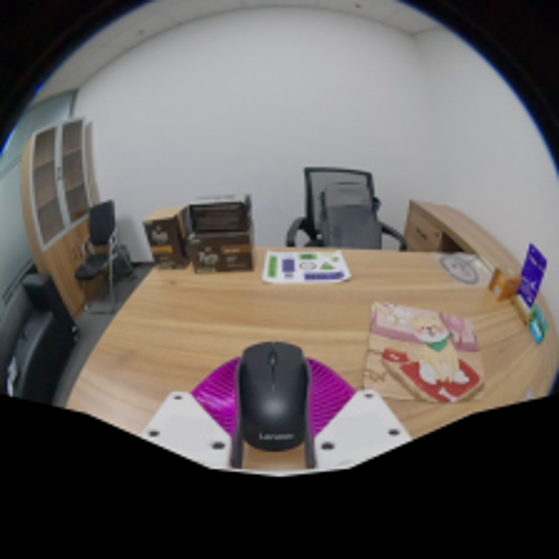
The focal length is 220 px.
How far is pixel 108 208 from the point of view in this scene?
133.2 centimetres

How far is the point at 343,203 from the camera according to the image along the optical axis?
108.4cm

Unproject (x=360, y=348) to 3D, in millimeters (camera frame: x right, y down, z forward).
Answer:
(132, 113, 327)

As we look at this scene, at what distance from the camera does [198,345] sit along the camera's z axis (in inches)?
13.35

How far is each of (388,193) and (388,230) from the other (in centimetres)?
62.0

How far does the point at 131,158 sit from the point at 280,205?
1.429 meters

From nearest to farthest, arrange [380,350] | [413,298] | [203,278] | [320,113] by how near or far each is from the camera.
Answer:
[380,350]
[413,298]
[203,278]
[320,113]

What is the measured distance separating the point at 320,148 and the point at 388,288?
4.342 feet

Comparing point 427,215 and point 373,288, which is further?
point 427,215

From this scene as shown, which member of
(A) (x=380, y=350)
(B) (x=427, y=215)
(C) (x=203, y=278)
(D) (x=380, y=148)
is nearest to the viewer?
(A) (x=380, y=350)

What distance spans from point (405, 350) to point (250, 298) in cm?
31.0

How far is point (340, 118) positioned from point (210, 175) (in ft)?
3.517

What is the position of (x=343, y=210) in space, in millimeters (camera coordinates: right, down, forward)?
(333, -355, 1079)

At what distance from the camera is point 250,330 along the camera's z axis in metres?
0.368

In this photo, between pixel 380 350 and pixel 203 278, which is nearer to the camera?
pixel 380 350

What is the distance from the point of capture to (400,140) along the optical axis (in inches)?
48.43

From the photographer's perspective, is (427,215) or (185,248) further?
(427,215)

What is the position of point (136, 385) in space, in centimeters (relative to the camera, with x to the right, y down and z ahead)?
(-23.1, 17.2, 26.0)

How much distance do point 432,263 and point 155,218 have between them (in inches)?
30.16

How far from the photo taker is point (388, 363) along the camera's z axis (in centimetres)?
29.2

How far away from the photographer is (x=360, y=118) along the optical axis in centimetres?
118.3

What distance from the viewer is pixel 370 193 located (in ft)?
3.702

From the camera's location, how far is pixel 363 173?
1142 mm
